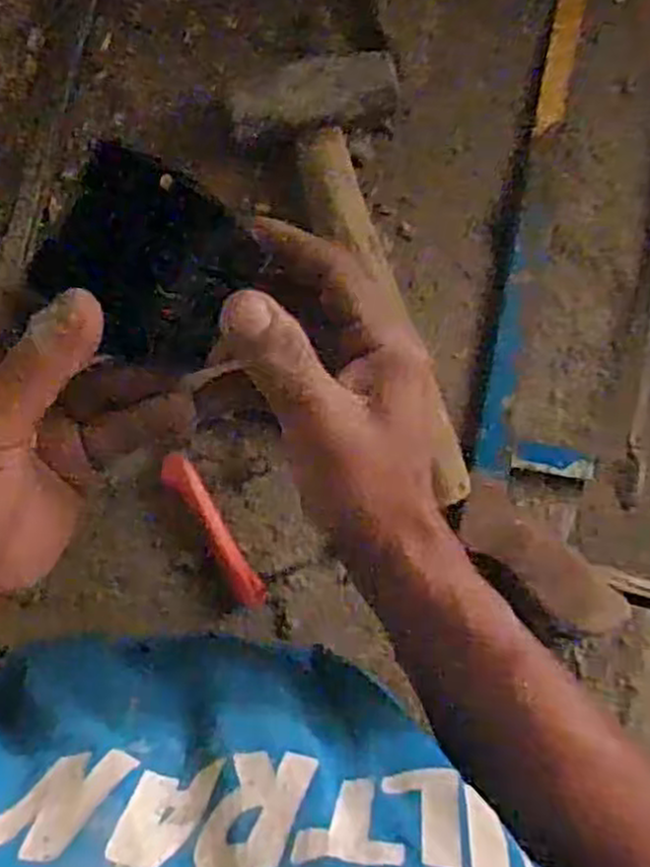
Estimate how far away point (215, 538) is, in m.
0.438
